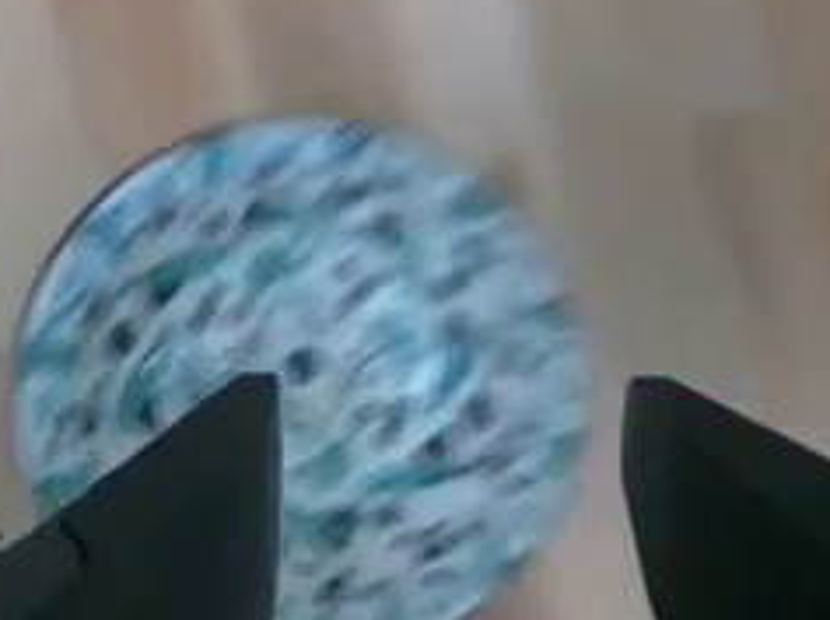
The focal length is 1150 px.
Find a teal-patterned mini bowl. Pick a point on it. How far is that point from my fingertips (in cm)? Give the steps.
Where the fingertips would meet: at (457, 424), depth ≈ 10.9 cm
Teal-patterned mini bowl: at (306, 253), depth ≈ 26.1 cm
Forward = object depth − fingertip depth = 26.1 − 10.9 = 15.2 cm
Right of the fingertips ≈ -2.0 cm
Down from the fingertips ≈ -1.3 cm
Total distance = √(forward² + right² + down²) = √(15.2² + (-2.0)² + (-1.3)²) = 15.4 cm
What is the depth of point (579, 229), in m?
0.298
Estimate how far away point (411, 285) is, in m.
0.262
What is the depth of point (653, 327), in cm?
30.0
